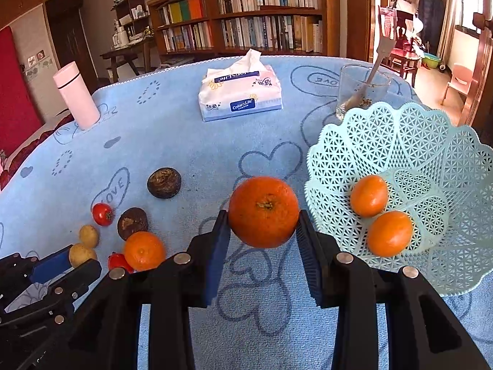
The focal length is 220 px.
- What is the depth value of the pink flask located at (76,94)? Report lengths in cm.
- 34.8cm.
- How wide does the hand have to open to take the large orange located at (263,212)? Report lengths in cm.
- 3.6cm.
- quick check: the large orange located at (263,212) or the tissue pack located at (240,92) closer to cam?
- The large orange.
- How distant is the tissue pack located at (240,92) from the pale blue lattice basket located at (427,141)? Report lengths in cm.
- 26.4cm.
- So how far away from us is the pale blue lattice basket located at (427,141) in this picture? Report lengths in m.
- 0.210m.
